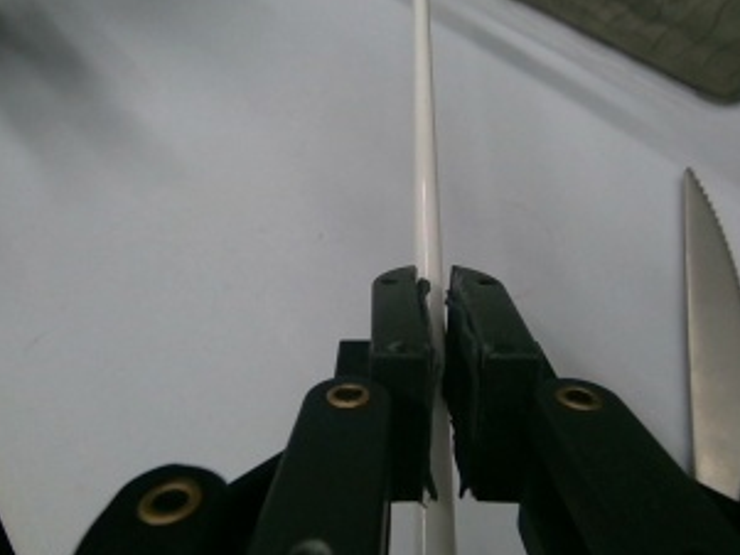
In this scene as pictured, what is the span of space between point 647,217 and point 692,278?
0.083 feet

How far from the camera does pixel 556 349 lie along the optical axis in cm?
16.0

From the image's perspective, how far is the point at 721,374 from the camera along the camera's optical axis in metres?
0.147

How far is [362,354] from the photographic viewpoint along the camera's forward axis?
0.275 ft

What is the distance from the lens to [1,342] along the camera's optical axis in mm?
194

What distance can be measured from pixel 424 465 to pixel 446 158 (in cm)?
14.7

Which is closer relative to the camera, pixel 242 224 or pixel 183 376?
pixel 183 376

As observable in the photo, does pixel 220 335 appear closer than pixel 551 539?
No

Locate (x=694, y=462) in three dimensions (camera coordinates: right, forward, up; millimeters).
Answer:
(85, 139, -49)

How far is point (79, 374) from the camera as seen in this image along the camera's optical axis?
0.183 metres

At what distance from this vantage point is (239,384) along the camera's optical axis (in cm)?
17.1

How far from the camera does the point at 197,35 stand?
10.23 inches

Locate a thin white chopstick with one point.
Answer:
(424, 160)

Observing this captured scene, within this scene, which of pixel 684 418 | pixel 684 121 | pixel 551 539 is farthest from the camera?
pixel 684 121

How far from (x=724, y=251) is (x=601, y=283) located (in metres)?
0.038

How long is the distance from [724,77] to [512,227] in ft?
0.302

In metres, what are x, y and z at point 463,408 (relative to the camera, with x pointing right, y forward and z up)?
(0.014, 0.080, -0.020)

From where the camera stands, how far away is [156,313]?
0.189 meters
